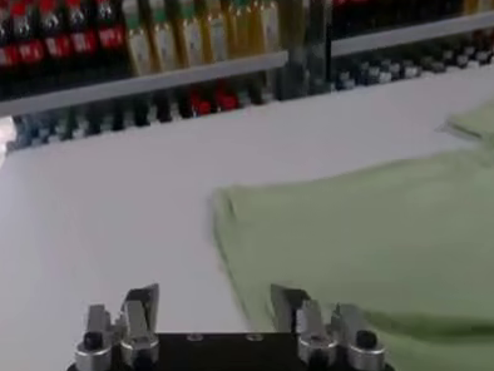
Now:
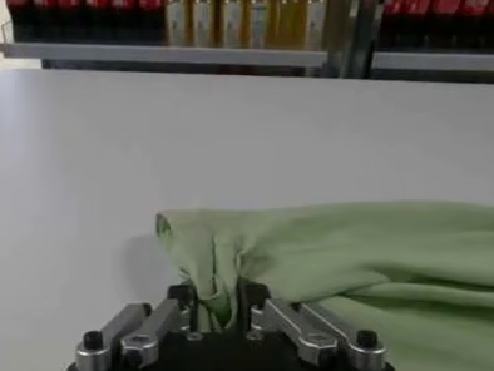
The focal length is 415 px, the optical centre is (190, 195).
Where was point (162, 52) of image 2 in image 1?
[131, 83]
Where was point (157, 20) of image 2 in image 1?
[122, 56]
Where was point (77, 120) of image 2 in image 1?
[104, 196]
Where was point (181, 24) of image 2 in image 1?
[145, 54]
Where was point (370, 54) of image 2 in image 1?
[328, 45]
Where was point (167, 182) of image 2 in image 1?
[214, 245]
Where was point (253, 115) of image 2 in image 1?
[259, 153]
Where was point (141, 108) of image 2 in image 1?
[155, 168]
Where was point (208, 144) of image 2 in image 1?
[232, 195]
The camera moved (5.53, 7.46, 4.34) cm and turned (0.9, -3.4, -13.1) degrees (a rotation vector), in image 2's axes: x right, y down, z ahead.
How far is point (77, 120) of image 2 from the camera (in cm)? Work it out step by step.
In image 1: (104, 196)
Lens distortion: small
Without the rotation = (104, 196) rotated by (-0.9, 3.4, 13.1) degrees = (130, 186)
Disparity in y = 186 - 120 = 66 px
Pixels from centre = 186 - 195 = -9 px
Depth = (focal length · move down - pixels from centre · move ahead) / disparity = (415 · 7.46 - (-9) · 4.34) / 66 = (3095.9 - (-39.06)) / 66 = 3134.96 / 66 = 47.5 cm
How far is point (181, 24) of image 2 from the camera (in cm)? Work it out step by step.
In image 1: (145, 54)
Lens distortion: small
Without the rotation = (145, 54) rotated by (-0.9, 3.4, 13.1) degrees = (202, 58)
Disparity in y = 58 - 24 = 34 px
Pixels from centre = 58 - 195 = -137 px
Depth = (focal length · move down - pixels from centre · move ahead) / disparity = (415 · 7.46 - (-137) · 4.34) / 34 = (3095.9 - (-594.58)) / 34 = 3690.48 / 34 = 108.5 cm
